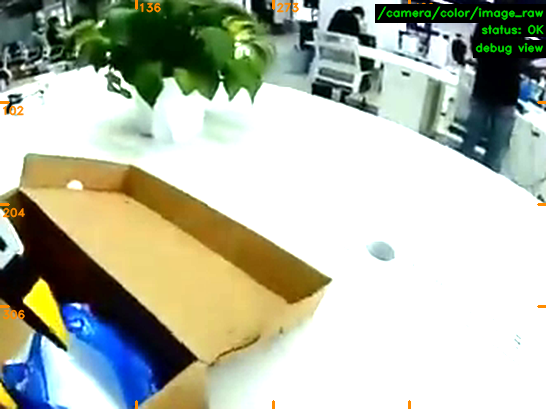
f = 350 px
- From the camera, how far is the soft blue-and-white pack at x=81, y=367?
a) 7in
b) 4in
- a
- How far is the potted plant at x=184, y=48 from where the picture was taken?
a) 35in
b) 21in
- b
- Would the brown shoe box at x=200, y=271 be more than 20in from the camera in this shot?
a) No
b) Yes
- a
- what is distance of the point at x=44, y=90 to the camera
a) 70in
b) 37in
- b
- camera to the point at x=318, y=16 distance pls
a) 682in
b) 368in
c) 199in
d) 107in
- c
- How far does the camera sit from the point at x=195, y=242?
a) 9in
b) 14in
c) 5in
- b
